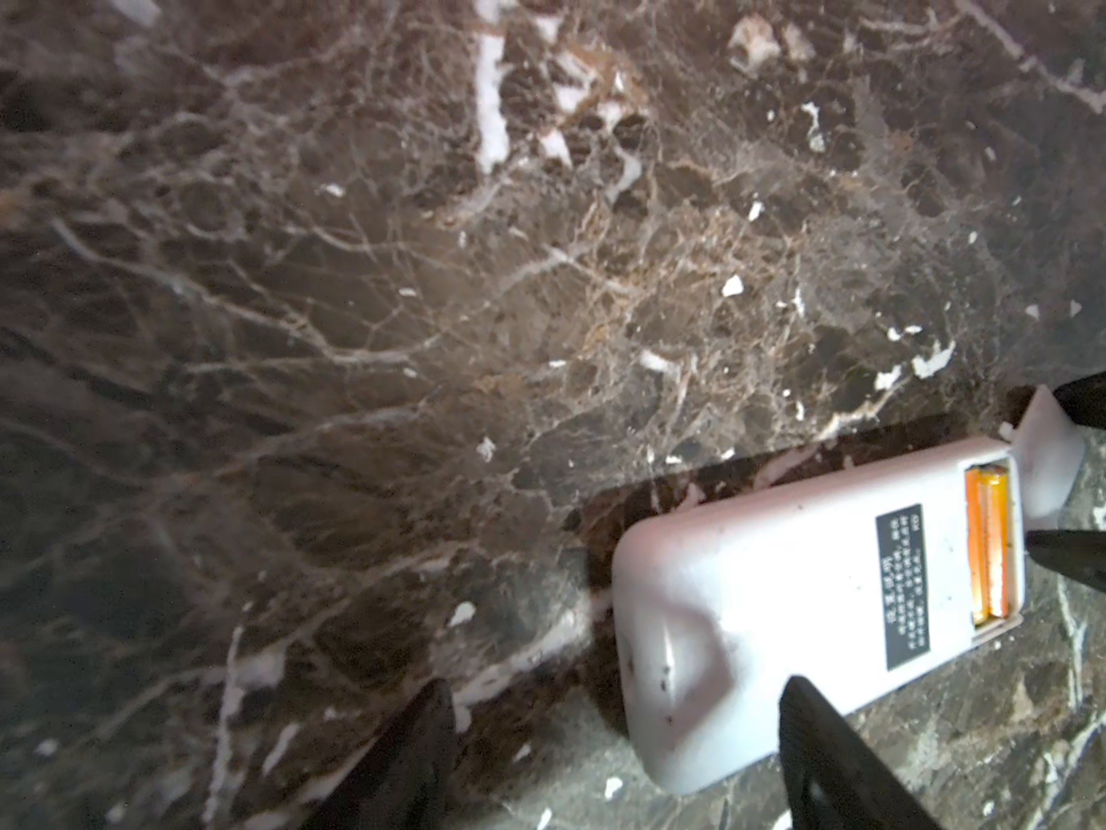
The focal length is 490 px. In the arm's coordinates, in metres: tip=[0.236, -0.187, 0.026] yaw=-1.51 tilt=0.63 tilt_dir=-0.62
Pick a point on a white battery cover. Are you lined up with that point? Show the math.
White battery cover: pixel (1053, 455)
Spot straight below the gripper: (575, 668)
Gap right in the image ≈ 0.175 m
Gap up in the image ≈ 0.040 m
Image right, in the arm's axes = (cos(yaw), sin(yaw)) = (cos(-1.51), sin(-1.51)) = (0.061, -0.998)
Image up, in the arm's axes = (-sin(yaw), cos(yaw)) = (0.998, 0.061)
Move = gap right * image right + gap up * image up = 0.175 * (0.061, -0.998) + 0.040 * (0.998, 0.061) = (0.051, -0.172) m
New position = tip + move = (0.236, -0.187) + (0.051, -0.172) = (0.287, -0.359) m
Distance to move = sqrt(0.051^2 + (-0.172)^2) = 0.179 m
Lined up (within 0.02 m)? 0.179 >= 0.02, so no
